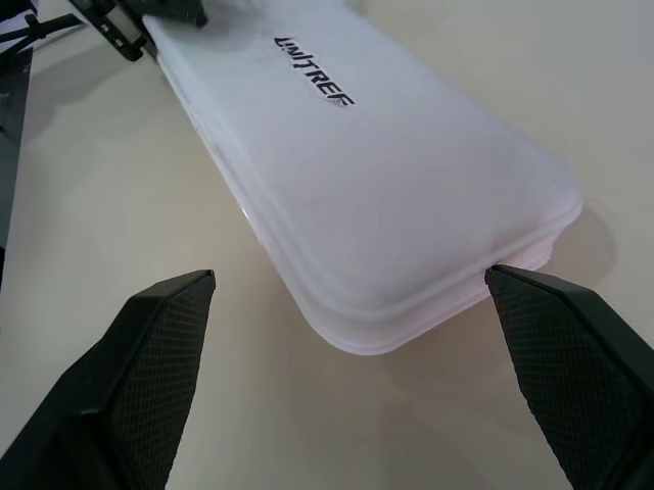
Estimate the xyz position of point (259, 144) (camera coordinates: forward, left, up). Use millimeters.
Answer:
(136, 21, 34)

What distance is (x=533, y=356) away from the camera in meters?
0.081

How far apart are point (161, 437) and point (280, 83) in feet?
0.435

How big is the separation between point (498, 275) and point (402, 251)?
0.022 metres

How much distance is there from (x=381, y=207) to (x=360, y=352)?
4.0 cm

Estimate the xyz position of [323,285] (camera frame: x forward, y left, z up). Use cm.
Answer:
(10.3, 0.0, -1.0)

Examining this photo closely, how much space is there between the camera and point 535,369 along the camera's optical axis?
80mm

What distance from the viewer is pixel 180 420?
7.7 cm

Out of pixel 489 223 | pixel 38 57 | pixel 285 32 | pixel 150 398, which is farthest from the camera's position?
pixel 38 57

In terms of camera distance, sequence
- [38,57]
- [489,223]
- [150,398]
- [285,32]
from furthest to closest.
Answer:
1. [38,57]
2. [285,32]
3. [489,223]
4. [150,398]

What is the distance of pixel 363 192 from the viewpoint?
111 millimetres

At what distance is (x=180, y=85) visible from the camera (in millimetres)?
179

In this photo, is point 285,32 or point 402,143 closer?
point 402,143

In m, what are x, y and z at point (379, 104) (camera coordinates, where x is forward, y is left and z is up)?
(0.138, -0.020, 0.048)

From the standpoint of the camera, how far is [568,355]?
0.069 metres

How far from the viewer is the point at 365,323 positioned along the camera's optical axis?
9.7 cm

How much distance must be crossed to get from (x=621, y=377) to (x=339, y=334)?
0.192 ft

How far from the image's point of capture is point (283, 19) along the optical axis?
0.191 metres

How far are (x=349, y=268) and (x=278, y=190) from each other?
0.034 meters

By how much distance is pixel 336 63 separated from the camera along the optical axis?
0.532 feet

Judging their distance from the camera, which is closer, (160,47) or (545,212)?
(545,212)

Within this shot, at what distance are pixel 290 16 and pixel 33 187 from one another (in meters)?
0.177

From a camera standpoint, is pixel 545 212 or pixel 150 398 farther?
pixel 545 212
